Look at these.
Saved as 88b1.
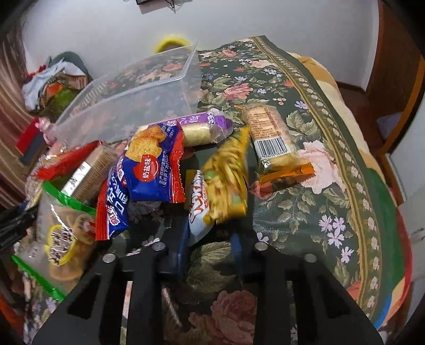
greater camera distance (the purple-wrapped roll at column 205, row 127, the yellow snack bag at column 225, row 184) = purple-wrapped roll
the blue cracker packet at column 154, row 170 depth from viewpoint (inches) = 3.8
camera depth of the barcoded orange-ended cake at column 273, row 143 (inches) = 5.0
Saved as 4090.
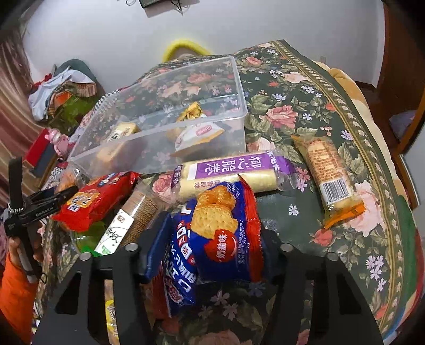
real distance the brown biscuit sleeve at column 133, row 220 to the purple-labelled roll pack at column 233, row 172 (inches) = 4.0
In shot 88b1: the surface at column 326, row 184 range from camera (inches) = 4.5
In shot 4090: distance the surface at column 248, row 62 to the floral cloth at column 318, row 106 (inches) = 10.4
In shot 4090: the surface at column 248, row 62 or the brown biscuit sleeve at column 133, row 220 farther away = surface at column 248, row 62
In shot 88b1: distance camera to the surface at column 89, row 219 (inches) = 4.5
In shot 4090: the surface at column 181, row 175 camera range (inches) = 6.3
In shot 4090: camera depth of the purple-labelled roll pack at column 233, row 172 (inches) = 5.7
